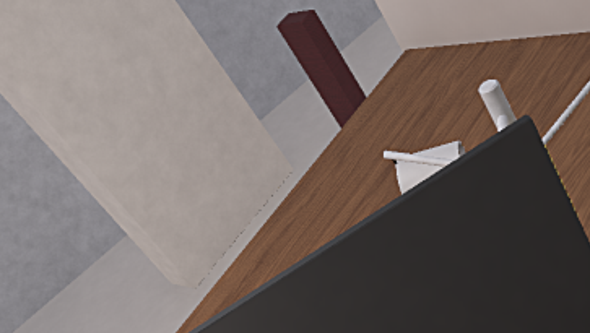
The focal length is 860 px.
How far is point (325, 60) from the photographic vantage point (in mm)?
2897

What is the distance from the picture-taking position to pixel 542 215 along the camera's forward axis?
1.900ft

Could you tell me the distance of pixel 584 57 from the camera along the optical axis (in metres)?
1.422

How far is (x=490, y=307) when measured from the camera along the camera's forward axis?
60.4 cm

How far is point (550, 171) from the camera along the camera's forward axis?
0.565 metres

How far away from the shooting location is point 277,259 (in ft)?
4.762
